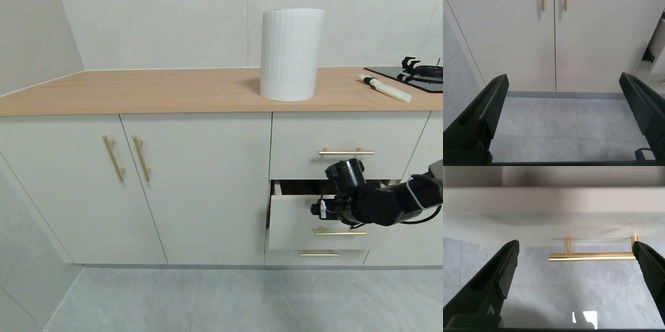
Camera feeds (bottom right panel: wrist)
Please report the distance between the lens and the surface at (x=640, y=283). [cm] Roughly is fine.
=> 62 centimetres
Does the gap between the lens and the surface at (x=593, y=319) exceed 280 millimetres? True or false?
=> true
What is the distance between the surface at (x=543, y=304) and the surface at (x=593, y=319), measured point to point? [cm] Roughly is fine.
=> 23 centimetres
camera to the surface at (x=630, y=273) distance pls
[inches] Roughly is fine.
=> 25 inches
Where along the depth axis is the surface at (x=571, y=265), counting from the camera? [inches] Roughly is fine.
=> 26 inches
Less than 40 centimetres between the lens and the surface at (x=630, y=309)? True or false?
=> false
